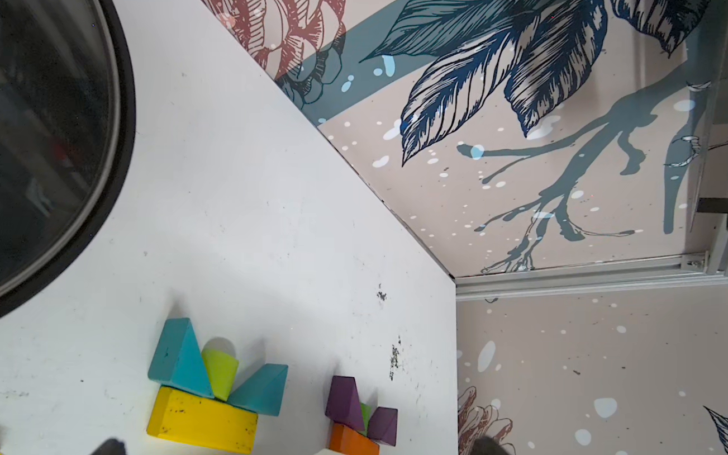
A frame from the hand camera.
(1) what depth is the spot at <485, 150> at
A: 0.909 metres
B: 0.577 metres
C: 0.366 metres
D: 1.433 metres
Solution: B
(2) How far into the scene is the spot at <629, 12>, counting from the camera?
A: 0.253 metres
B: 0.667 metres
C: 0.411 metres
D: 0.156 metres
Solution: C
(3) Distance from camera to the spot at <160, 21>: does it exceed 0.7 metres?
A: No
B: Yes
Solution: A
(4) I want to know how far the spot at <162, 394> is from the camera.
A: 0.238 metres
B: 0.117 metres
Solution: A
